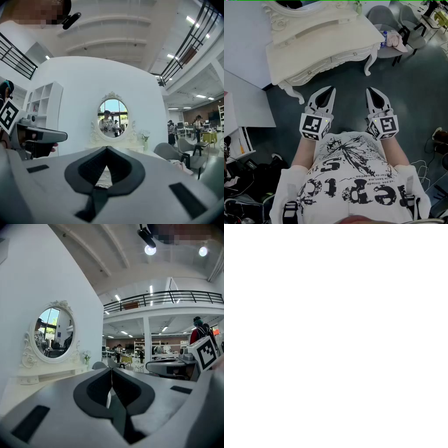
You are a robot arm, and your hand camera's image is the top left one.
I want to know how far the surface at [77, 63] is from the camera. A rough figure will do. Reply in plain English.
The surface at [77, 63] is at a depth of 1198 millimeters.
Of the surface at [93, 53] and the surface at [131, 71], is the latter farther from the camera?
No
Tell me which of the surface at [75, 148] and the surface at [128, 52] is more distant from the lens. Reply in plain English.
Between the surface at [75, 148] and the surface at [128, 52], the more distant from the lens is the surface at [128, 52].
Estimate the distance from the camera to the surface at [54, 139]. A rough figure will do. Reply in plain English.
The surface at [54, 139] is at a depth of 112 millimeters.
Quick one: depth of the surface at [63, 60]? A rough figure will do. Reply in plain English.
The camera is separated from the surface at [63, 60] by 1258 millimeters.
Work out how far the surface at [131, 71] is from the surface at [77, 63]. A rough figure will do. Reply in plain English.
A straight line from the surface at [131, 71] to the surface at [77, 63] would be 1201 millimeters long.
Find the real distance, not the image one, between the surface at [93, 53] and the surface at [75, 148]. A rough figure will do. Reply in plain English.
Measured point to point, the surface at [93, 53] and the surface at [75, 148] are 4481 millimeters apart.
